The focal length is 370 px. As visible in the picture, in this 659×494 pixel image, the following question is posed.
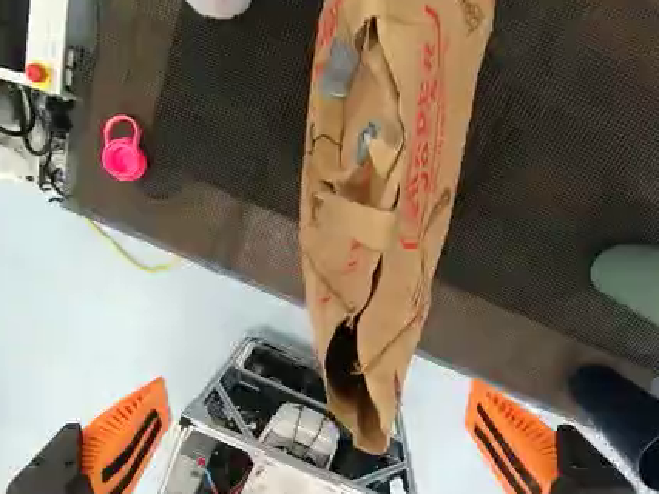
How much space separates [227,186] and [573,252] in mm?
489

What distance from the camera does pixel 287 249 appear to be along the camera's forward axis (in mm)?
550

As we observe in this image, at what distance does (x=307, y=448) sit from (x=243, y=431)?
15.3 centimetres

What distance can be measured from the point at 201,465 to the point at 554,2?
3.352ft

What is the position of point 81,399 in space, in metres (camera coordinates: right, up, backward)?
(-0.983, -0.596, -1.348)

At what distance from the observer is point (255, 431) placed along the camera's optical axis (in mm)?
799

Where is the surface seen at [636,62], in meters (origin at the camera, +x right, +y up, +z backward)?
(0.366, 0.217, -0.484)

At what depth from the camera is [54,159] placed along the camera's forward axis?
2.677 ft

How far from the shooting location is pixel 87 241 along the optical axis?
4.120 ft

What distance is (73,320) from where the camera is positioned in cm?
130.1

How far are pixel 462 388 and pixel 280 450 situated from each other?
29.44 inches

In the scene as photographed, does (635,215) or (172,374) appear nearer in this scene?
(635,215)

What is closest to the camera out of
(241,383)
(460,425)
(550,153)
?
(550,153)

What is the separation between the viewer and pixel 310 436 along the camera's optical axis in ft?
2.487

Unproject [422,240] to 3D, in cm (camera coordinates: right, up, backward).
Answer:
(9.5, 0.5, -38.9)

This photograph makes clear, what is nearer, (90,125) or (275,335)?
(90,125)

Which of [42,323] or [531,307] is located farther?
[42,323]

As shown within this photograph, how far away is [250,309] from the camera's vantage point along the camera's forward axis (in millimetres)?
1249

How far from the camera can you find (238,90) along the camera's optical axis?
1.723ft

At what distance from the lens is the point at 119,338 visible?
4.266ft

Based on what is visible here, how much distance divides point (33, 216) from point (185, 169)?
1075mm

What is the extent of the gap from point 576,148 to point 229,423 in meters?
0.750

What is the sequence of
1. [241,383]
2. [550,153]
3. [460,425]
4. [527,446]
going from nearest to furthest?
[527,446] < [550,153] < [241,383] < [460,425]
